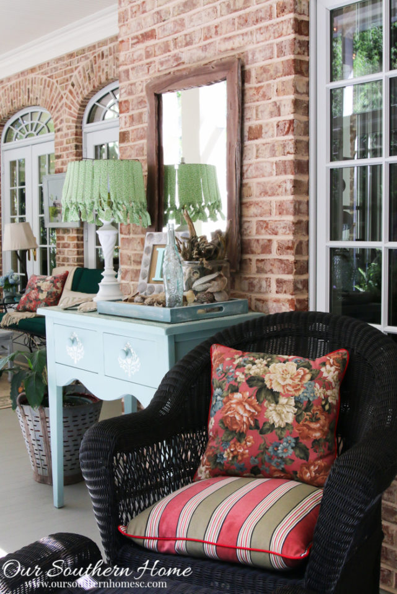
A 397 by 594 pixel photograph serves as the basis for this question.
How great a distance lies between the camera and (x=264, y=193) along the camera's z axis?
2.62m

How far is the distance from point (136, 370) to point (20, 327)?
391cm

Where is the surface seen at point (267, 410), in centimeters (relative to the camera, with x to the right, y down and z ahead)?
(21, 34, 184)

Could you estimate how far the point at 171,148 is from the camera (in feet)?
9.87

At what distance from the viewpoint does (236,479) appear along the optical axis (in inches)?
69.9

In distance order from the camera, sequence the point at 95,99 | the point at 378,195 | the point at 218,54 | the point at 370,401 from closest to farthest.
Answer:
the point at 370,401 → the point at 378,195 → the point at 218,54 → the point at 95,99

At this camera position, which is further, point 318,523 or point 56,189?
point 56,189

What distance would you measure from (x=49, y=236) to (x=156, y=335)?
17.6ft

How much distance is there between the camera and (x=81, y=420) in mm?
3232

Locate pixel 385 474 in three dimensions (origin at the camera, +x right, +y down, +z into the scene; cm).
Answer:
(43, 41, 144)

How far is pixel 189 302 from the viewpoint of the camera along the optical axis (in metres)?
2.56

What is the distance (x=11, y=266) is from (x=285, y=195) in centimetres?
641

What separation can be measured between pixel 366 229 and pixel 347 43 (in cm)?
73

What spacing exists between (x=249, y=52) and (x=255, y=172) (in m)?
0.51

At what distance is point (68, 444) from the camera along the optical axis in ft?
10.6

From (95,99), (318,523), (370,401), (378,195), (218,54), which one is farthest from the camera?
(95,99)

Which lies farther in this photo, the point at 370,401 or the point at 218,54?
the point at 218,54

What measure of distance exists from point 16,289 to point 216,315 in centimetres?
538

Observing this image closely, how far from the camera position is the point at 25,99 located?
24.3ft

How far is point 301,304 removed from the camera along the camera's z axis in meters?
2.56

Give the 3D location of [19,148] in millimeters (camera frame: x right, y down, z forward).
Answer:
(-2295, -1910, 7949)

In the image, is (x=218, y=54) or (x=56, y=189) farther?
(x=56, y=189)

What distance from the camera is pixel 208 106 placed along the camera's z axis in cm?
281
